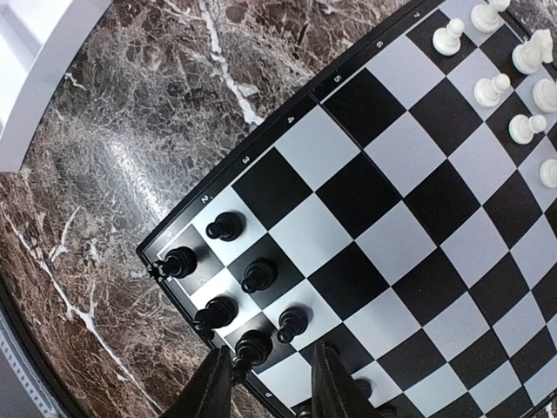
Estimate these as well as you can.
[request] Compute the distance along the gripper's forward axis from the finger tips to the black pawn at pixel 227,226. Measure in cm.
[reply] That'd be 7.1 centimetres.
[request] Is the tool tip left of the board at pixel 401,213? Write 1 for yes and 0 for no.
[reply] 1
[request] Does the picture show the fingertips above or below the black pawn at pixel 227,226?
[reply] In the picture, the fingertips are below the black pawn at pixel 227,226.
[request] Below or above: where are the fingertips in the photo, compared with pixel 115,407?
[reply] The fingertips appear above pixel 115,407 in the photo.
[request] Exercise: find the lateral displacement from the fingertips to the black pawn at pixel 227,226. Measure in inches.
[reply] Estimate: 0.9 inches left.
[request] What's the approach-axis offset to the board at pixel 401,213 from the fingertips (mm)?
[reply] 63 millimetres more.
